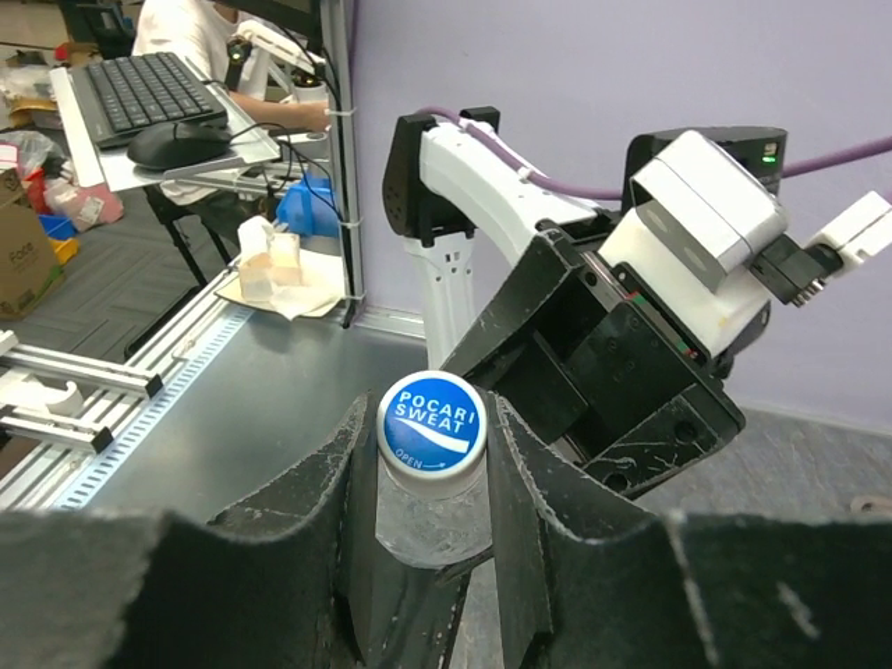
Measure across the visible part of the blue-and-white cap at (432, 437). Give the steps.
Actual size ≈ 3.2 cm
Endpoints: (432, 371), (432, 496)
Size in the image = 496 - 371 = 125 px
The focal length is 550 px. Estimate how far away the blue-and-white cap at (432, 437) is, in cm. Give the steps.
Depth = focal length · actual size / size in the image = 550 · 3.2 / 125 = 14.1 cm
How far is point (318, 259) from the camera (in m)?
1.039
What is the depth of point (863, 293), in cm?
75.2
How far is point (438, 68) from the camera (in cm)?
71.2
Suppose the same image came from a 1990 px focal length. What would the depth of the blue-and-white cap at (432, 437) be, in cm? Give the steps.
Depth = focal length · actual size / size in the image = 1990 · 3.2 / 125 = 50.9 cm
